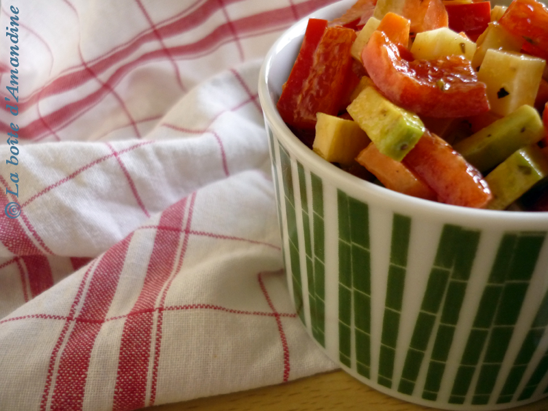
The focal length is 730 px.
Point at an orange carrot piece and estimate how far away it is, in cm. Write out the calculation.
Pixel: (394, 173)
Edges: (360, 152), (435, 199)
Size in the image = sqrt((435 - 360)^2 + (199 - 152)^2) = 89 px
True size: about 1.9 cm
Depth = focal length * true size / size in the image = 730 * 1.9 / 89 = 15.6 cm
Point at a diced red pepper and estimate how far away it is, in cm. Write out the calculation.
Pixel: (425, 81)
Edges: (362, 57), (489, 107)
Size in the image = sqrt((489 - 362)^2 + (107 - 57)^2) = 136 px
True size: about 3.0 cm
Depth = focal length * true size / size in the image = 730 * 3.0 / 136 = 16.1 cm
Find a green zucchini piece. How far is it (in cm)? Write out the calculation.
Pixel: (502, 138)
Edges: (465, 158), (540, 118)
Size in the image = sqrt((540 - 465)^2 + (158 - 118)^2) = 85 px
True size: about 1.8 cm
Depth = focal length * true size / size in the image = 730 * 1.8 / 85 = 15.5 cm
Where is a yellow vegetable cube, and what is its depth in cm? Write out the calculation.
Pixel: (442, 44)
Edges: (411, 46), (475, 45)
Size in the image = sqrt((475 - 411)^2 + (46 - 45)^2) = 64 px
True size: about 1.5 cm
Depth = focal length * true size / size in the image = 730 * 1.5 / 64 = 17.1 cm
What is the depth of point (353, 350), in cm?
19.3
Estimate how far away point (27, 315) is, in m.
0.207
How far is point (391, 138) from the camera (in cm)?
15.2
